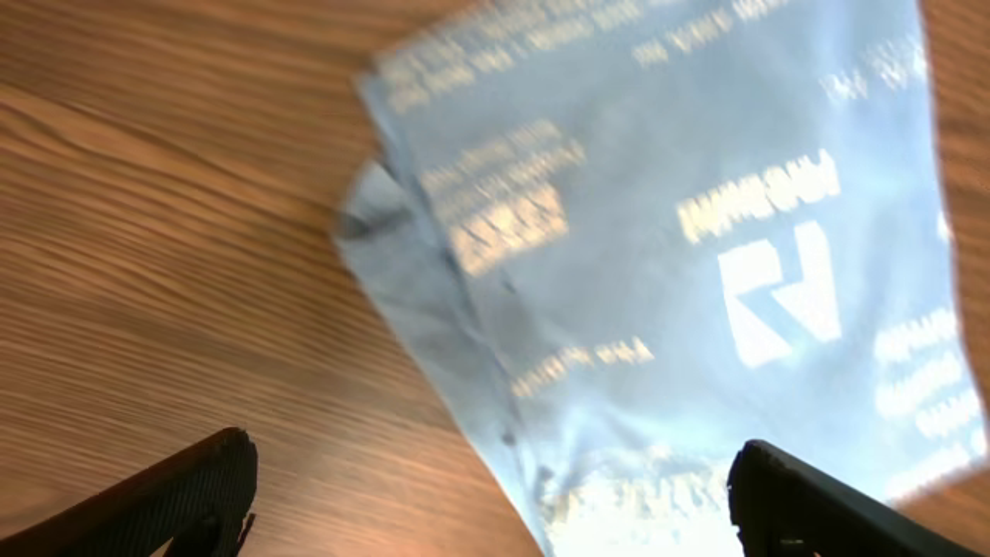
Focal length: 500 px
Figure out whether the fabric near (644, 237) lies left or right of the hand.

right

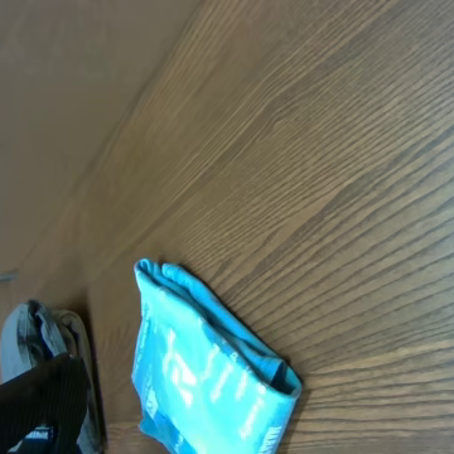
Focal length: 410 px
Figure out whether the blue cloth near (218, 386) lies left or right of the hand.

left

